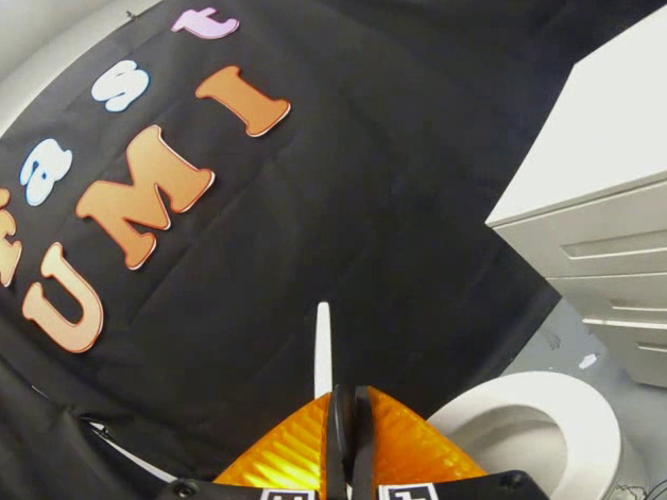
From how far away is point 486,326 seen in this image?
1.06 metres

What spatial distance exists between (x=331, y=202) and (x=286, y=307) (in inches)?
14.55

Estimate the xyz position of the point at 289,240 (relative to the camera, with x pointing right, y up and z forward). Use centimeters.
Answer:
(-12.4, 3.1, 97.4)

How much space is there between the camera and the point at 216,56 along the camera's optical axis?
0.99 meters

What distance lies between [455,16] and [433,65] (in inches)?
10.35

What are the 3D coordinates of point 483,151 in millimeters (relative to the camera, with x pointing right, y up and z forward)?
(510, 390, 1070)

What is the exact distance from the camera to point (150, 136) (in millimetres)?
923

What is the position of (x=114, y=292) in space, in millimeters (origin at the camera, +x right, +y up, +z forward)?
(-656, -142, 886)

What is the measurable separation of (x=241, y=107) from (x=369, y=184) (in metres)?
0.49

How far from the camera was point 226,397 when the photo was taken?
927mm

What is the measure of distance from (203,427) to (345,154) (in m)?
1.08

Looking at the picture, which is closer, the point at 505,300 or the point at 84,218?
the point at 84,218

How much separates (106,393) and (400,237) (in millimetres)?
1138

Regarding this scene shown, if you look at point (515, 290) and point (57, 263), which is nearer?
point (57, 263)

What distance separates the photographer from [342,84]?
104.4 centimetres

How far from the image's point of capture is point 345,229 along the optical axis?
1.00m

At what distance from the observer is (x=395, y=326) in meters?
1.01

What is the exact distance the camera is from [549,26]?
0.89 metres

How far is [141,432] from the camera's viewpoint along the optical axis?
916 mm

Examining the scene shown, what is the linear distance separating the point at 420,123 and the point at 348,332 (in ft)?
2.61
